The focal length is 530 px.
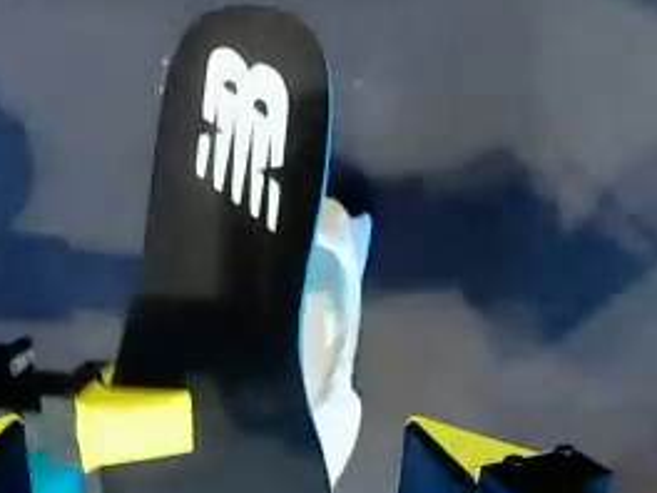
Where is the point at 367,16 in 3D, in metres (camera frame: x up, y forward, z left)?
(0.210, 0.455, -0.043)

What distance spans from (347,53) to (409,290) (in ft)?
0.719

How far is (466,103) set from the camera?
0.453 meters

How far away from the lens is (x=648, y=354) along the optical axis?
0.452 m

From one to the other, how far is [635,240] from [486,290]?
16.3cm

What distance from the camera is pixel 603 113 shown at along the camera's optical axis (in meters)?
0.443

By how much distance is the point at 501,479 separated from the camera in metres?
0.074

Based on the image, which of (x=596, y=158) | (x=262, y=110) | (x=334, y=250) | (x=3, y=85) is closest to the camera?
(x=262, y=110)

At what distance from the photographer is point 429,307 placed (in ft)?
1.534

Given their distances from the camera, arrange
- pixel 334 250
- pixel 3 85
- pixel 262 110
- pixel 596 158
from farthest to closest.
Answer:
pixel 3 85 > pixel 596 158 > pixel 334 250 > pixel 262 110

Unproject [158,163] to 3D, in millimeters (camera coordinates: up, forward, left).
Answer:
(28, 168, 56)

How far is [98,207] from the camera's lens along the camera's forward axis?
486 millimetres

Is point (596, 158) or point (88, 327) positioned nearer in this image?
point (596, 158)

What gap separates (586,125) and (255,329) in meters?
0.409

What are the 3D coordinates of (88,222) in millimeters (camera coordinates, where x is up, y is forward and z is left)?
(23, 488, 239)

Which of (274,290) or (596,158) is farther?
(596,158)

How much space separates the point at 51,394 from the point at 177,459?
2.01 inches

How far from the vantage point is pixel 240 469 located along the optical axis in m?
0.172

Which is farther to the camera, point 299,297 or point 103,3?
point 103,3

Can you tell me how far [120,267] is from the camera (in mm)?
488

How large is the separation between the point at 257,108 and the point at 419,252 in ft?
1.045

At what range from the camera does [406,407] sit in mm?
474
